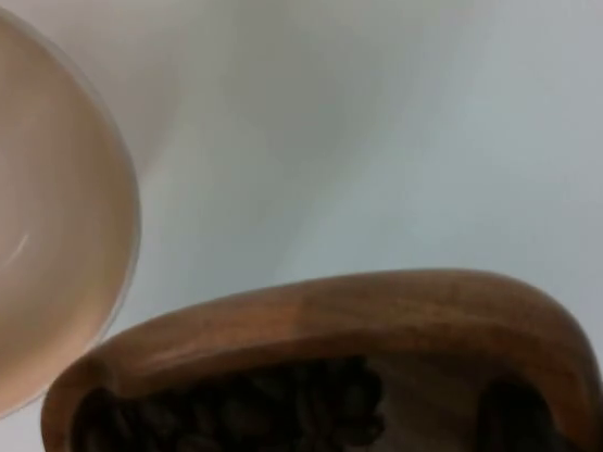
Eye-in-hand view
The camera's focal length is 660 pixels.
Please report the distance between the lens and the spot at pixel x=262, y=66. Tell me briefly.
Roughly 13.6 inches.

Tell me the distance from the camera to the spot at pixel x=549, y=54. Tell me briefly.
I'd say 15.2 inches.

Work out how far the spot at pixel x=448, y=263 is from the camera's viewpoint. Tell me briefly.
Roughly 14.6 inches from the viewpoint.

